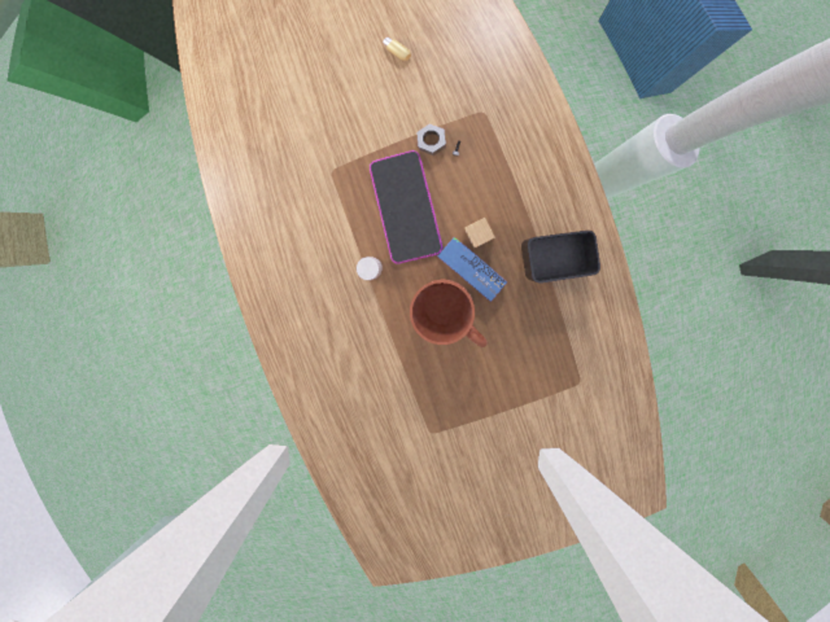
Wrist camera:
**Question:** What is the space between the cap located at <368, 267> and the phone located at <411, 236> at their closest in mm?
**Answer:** 18

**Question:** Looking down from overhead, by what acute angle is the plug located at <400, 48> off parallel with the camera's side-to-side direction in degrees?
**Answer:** 45

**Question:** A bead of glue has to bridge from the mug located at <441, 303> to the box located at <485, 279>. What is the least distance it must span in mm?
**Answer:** 11

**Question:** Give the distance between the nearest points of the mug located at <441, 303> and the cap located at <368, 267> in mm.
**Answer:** 67

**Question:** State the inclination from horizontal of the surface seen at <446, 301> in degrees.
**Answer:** 0

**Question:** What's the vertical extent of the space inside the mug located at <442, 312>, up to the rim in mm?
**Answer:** 85

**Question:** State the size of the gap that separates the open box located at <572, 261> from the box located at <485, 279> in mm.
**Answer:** 31

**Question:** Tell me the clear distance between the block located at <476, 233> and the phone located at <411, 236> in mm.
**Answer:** 36

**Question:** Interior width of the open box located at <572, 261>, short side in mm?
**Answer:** 55

